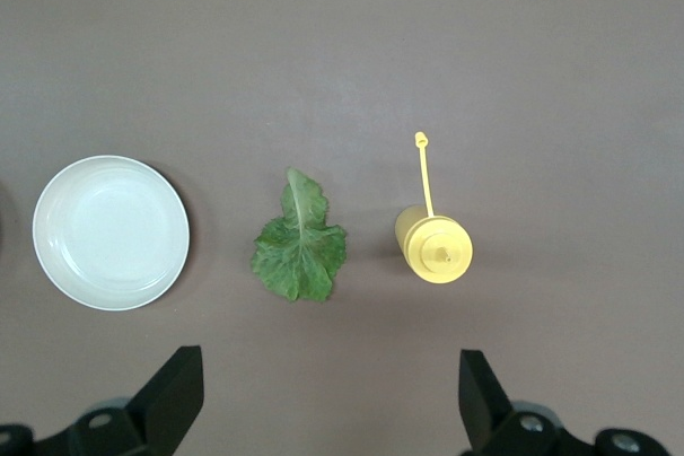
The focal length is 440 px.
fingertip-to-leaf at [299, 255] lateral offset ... 2.7 inches to the left.
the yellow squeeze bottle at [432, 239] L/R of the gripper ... Right.
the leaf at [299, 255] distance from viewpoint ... 22.0 inches.
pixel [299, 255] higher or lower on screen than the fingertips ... Higher.
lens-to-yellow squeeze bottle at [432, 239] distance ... 15.9 inches.
